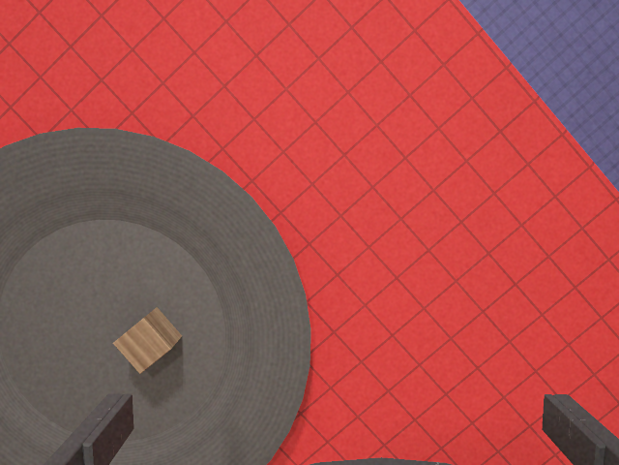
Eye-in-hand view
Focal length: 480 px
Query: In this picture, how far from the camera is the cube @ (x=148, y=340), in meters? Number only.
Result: 0.232
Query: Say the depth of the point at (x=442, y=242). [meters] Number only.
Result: 0.249
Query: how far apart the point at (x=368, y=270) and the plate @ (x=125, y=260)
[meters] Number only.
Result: 0.127
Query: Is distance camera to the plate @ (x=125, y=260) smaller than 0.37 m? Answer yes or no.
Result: Yes
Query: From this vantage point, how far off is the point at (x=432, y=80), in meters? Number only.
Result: 0.239
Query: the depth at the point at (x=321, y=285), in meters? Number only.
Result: 0.252
